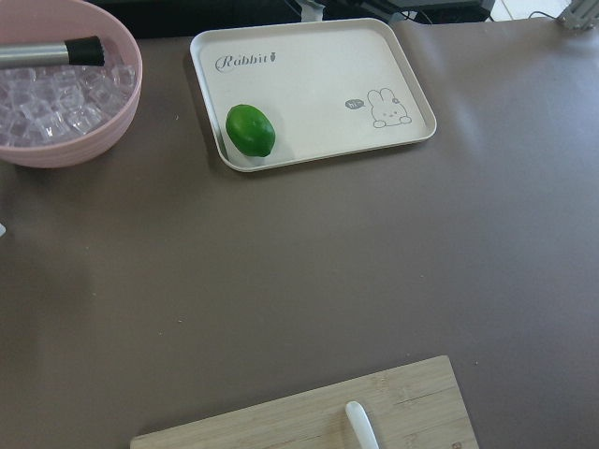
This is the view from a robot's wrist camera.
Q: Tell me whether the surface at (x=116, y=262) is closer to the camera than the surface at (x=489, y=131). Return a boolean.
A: true
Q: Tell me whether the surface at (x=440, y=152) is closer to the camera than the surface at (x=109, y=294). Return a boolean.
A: false
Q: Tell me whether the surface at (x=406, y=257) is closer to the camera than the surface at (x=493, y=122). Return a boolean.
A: true
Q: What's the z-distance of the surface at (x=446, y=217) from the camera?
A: roughly 56.5 cm
